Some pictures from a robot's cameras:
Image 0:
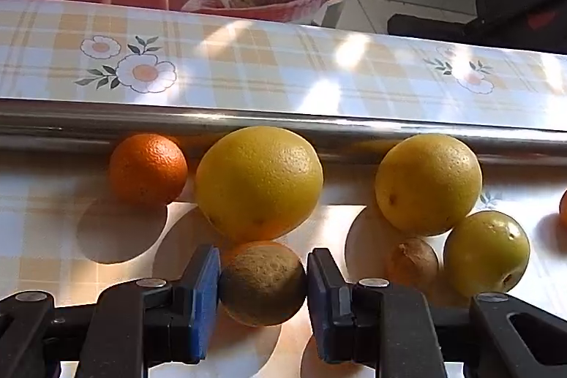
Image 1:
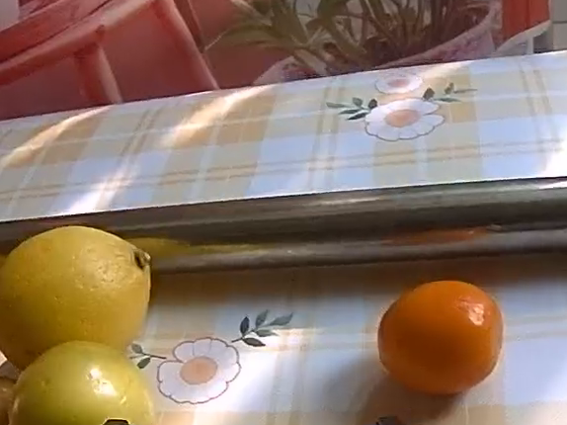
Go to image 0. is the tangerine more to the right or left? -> left
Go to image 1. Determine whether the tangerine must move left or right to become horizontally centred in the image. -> left
